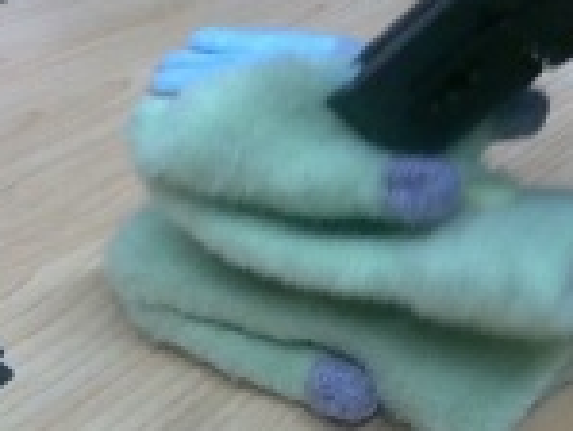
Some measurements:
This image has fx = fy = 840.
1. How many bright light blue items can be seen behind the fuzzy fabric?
Just one
2. How far would I have to move to get from the surface at 124,394 to the green gloves near 374,248 in a straight line? Reply in plain English.
That's roughly 6.8 centimeters.
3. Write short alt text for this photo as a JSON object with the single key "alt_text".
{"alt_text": "Blurry close-up of fuzzy pale green fabric items with purple tips on a wood-grain surface, with a dark gripper above."}
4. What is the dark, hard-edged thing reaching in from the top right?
It is part of the gripper that the camera is mounted with.
